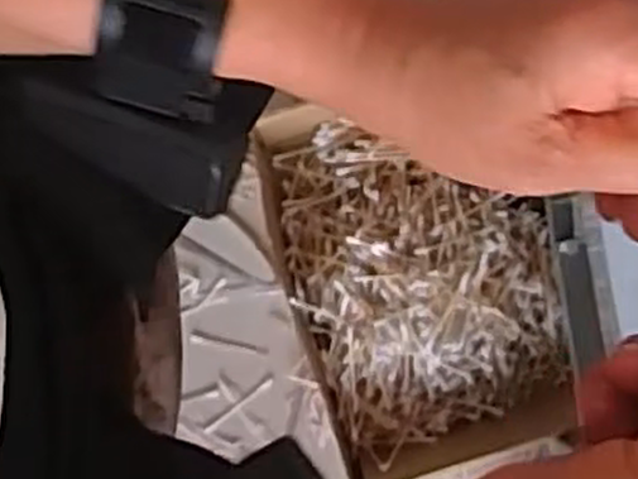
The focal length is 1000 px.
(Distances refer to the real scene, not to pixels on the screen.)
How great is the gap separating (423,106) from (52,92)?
11.9 cm

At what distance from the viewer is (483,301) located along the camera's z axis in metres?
0.82

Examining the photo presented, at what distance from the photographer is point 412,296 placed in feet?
2.69

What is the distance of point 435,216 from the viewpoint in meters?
0.84

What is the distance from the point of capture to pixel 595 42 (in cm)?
24.1

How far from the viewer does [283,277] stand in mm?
842

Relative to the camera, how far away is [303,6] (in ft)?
0.91

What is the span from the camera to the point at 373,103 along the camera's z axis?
0.28 metres

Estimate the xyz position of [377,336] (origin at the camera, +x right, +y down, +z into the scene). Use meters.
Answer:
(0.049, 0.077, 0.820)

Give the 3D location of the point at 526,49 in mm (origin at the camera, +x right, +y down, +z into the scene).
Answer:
(53, -49, 249)

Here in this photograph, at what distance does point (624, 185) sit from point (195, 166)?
0.428 feet

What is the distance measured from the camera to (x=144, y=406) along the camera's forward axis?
1.498 feet

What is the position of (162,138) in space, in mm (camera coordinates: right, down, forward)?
(-48, -32, 312)

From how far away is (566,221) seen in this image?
0.65 meters
